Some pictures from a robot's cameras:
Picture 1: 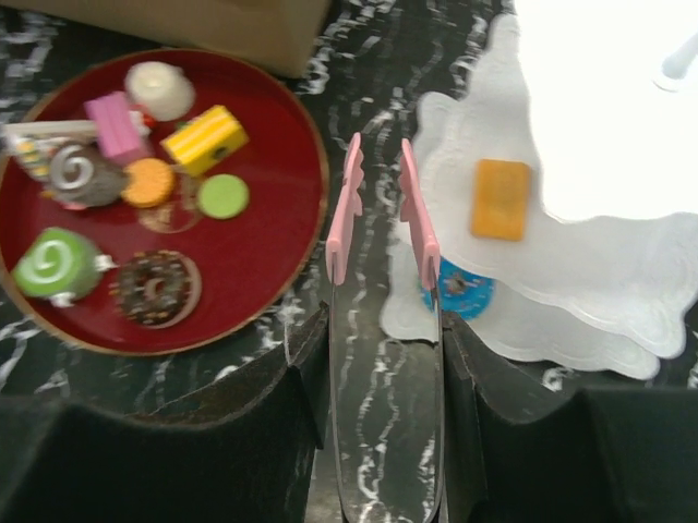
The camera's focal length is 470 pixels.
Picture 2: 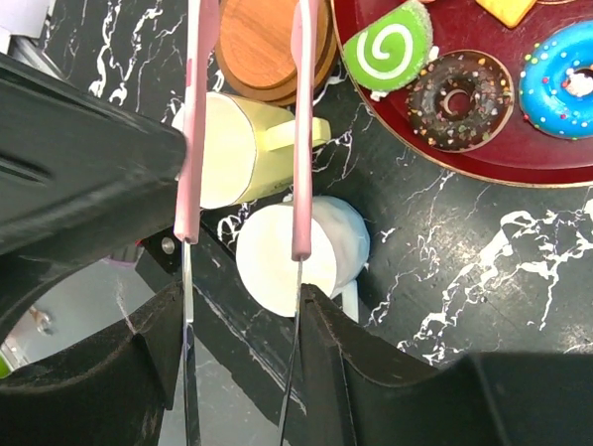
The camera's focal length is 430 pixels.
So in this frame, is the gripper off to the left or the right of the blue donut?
left
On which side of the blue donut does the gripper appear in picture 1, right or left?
left
